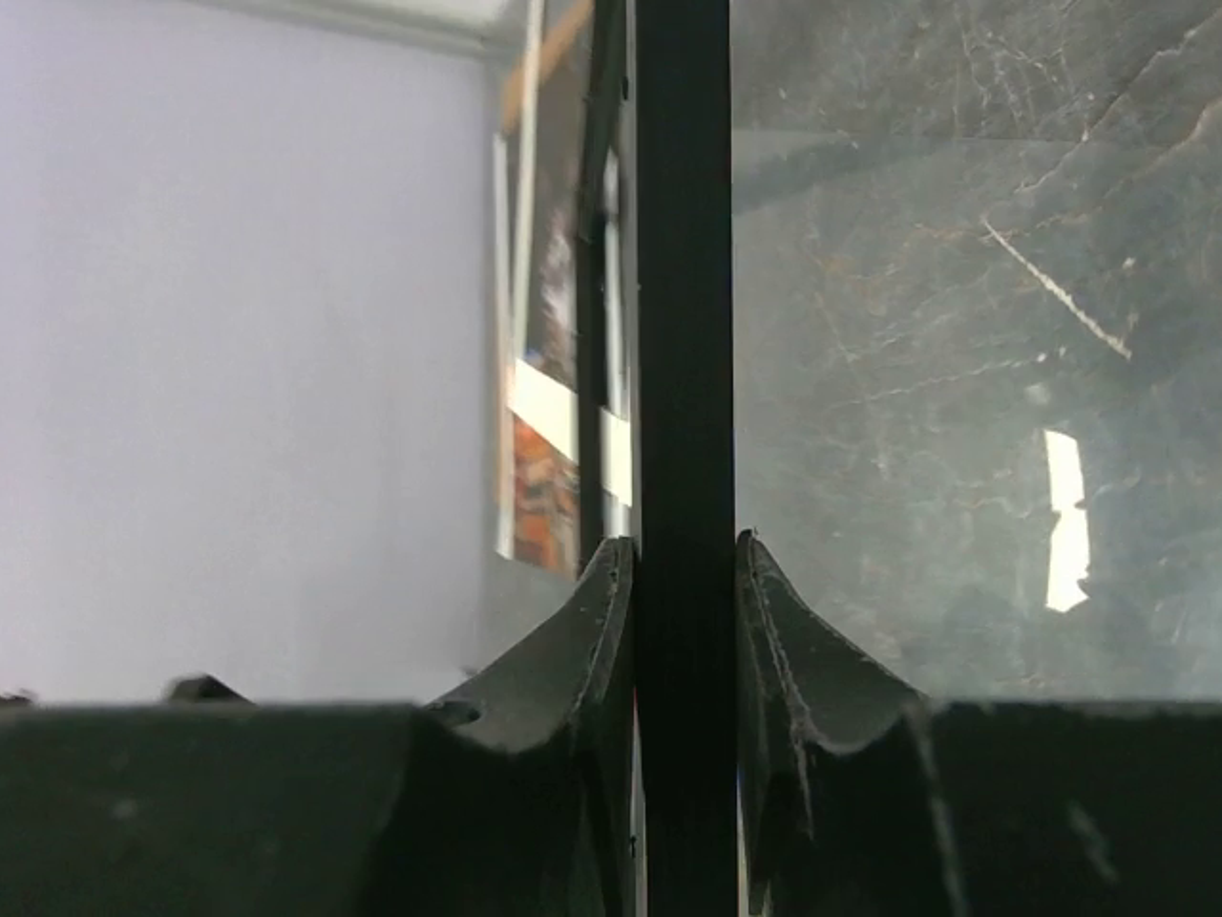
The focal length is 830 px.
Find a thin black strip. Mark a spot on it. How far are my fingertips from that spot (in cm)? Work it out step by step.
Where the fingertips would meet: pixel (689, 554), depth ≈ 15.0 cm
Thin black strip: pixel (676, 109), depth ≈ 11.9 cm
Ahead = object depth - fingertip depth = 11.9 - 15.0 = -3.1 cm
Right of the fingertips ≈ -0.2 cm
Down from the fingertips ≈ -6.8 cm
Total distance = sqrt(ahead^2 + right^2 + down^2) = sqrt((-3.1)^2 + (-0.2)^2 + (-6.8)^2) = 7.5 cm
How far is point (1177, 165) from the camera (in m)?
0.200
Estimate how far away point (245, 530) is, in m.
0.865
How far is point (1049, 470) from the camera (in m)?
0.235
